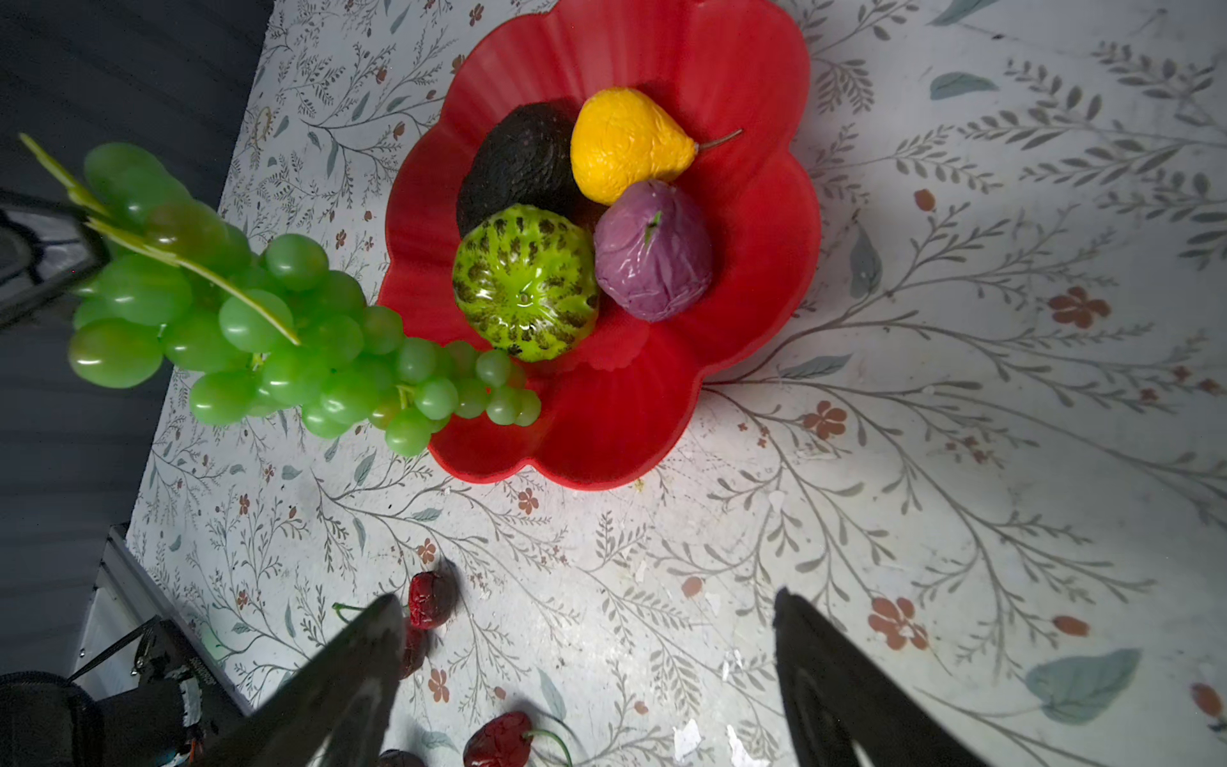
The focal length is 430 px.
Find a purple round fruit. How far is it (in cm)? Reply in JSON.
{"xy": [654, 243], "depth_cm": 16.9}
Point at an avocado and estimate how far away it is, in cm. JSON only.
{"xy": [521, 163], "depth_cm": 22.5}
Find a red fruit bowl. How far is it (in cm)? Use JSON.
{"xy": [717, 57], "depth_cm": 19.8}
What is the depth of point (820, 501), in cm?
18.3
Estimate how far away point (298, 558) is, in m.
0.35
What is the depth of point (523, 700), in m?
0.23
